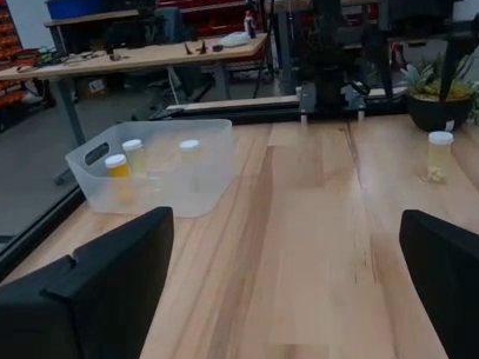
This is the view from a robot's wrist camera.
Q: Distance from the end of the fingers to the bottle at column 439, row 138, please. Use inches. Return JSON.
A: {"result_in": 16.0}
